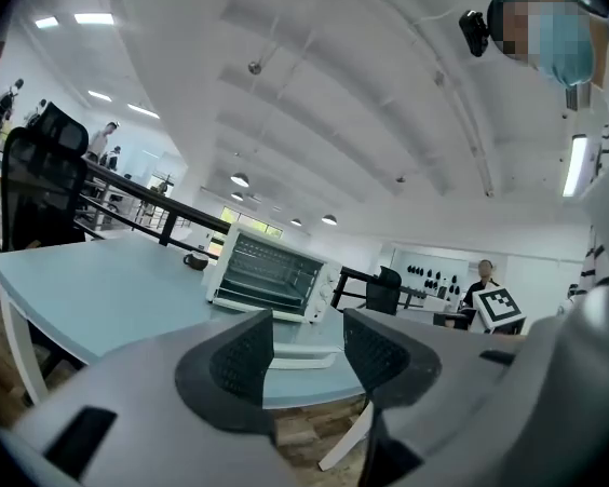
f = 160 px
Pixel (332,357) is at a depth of 14.7in.
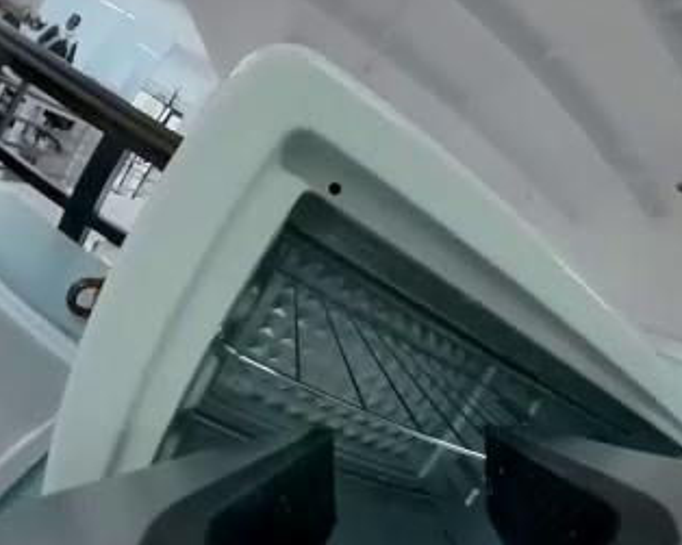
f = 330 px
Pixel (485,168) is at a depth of 176.7in.
